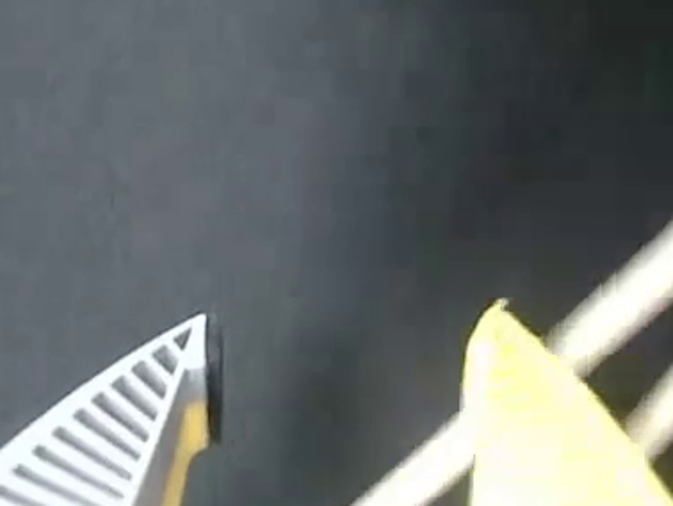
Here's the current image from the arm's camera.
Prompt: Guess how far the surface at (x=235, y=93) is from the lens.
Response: It's about 6.5 inches away.

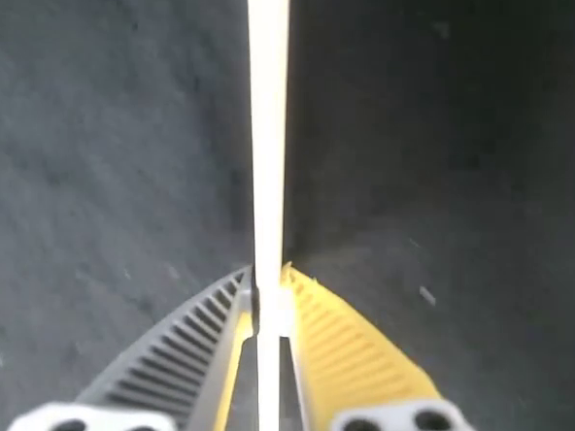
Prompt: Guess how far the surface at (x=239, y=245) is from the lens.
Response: It's about 5.2 inches away.

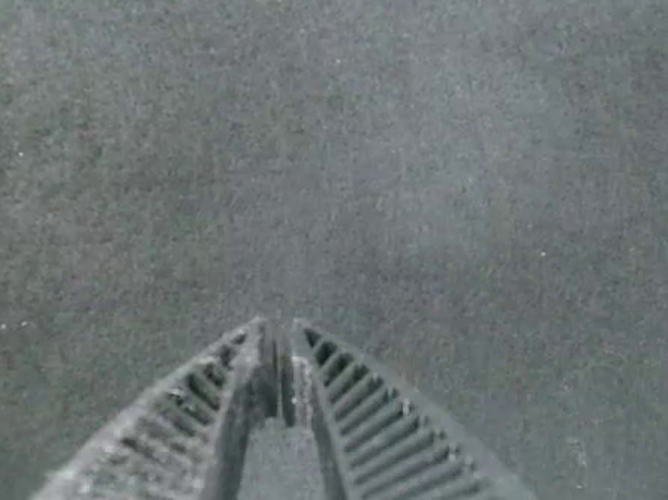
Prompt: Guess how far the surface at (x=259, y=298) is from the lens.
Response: It's about 7.1 inches away.

